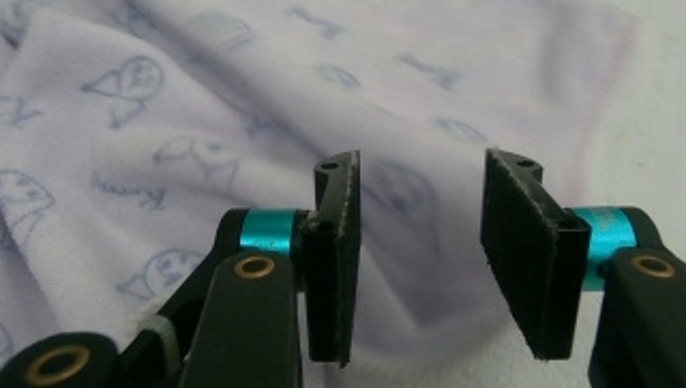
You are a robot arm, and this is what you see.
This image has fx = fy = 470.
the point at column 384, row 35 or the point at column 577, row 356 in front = point at column 577, row 356
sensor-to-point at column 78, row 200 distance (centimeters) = 14.7
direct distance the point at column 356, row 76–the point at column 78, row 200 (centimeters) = 10.4
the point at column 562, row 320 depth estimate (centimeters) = 7.5
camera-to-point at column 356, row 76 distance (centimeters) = 17.9
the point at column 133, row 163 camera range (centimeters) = 15.9
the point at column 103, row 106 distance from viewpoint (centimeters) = 17.6
